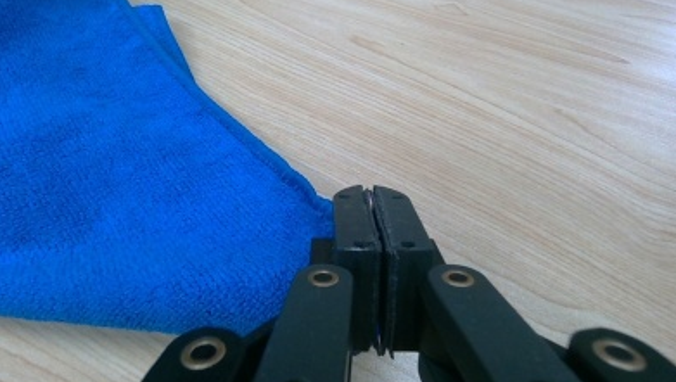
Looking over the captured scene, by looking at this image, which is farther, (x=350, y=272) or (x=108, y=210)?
(x=108, y=210)

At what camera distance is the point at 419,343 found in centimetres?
7.7

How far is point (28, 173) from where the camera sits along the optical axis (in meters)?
0.162

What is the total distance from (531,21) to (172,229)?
23.3cm

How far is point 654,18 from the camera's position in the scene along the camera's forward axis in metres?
0.230

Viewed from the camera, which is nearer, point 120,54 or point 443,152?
point 443,152

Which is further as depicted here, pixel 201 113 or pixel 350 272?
pixel 201 113

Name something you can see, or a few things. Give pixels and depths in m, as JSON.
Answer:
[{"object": "blue cloth", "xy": [99, 194], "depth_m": 0.160}]

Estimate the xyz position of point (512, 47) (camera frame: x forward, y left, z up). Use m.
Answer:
(0.216, -0.100, 0.082)

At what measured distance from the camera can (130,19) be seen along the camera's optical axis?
0.704 feet

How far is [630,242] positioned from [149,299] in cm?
17.9

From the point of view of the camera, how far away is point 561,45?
0.217 meters

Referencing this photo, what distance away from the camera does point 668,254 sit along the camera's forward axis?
147 mm

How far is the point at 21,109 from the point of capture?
18.2cm

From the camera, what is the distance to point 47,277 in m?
0.122

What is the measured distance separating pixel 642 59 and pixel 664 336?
157 mm

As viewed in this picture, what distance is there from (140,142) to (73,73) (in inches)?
2.57

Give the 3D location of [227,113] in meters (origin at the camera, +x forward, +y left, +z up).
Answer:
(0.185, 0.054, 0.038)
